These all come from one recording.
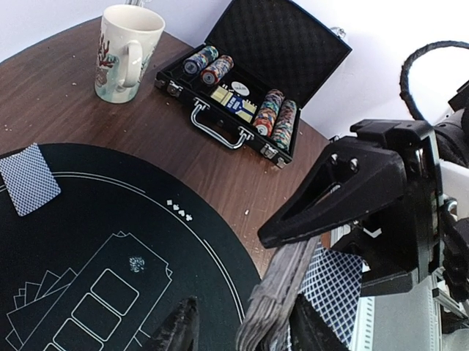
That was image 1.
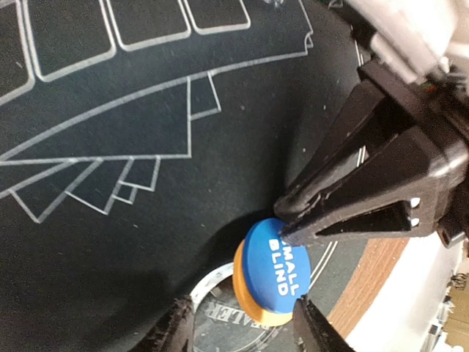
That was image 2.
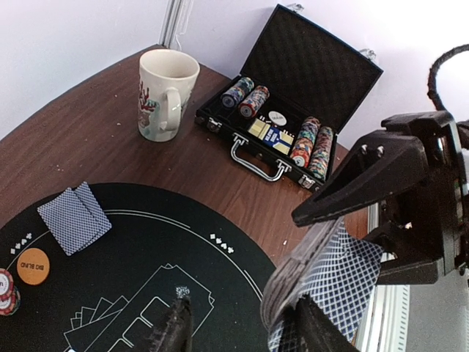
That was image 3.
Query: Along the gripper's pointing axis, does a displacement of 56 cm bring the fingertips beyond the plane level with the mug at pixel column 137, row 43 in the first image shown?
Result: yes
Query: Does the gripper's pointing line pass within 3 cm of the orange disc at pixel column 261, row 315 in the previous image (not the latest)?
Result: yes
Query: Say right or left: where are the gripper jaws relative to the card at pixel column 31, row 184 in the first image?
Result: right
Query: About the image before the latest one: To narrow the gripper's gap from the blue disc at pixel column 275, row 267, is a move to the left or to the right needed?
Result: right
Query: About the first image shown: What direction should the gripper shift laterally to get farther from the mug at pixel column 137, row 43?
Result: right
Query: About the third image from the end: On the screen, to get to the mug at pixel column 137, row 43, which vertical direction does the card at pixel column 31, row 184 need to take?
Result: up
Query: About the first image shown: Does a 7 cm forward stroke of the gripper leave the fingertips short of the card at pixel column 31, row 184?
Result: yes
